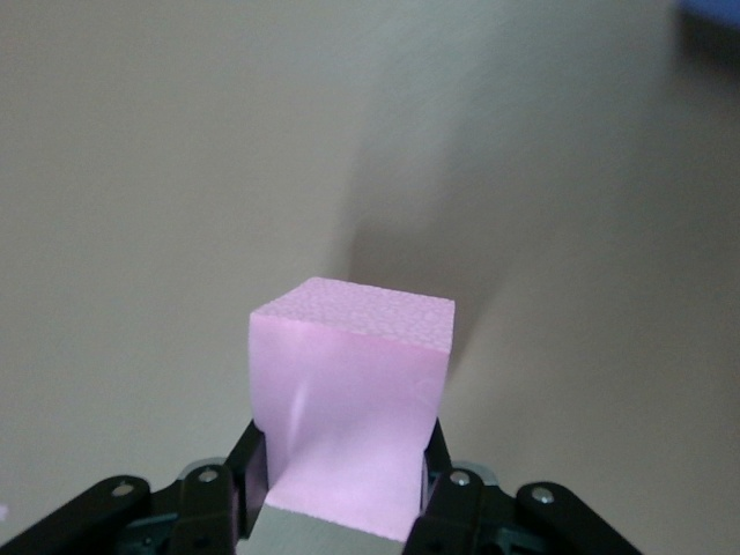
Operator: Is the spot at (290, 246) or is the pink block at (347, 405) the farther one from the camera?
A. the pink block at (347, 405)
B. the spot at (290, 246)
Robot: B. the spot at (290, 246)
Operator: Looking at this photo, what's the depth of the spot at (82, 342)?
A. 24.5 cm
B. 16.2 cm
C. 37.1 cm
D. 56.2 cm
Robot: A. 24.5 cm
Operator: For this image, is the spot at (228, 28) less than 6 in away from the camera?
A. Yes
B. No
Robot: B. No
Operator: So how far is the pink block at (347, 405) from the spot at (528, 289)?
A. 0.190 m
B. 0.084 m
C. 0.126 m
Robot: C. 0.126 m
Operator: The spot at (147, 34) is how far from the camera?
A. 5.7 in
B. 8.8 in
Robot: B. 8.8 in
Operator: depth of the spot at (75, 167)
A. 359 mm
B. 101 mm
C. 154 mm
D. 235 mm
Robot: D. 235 mm
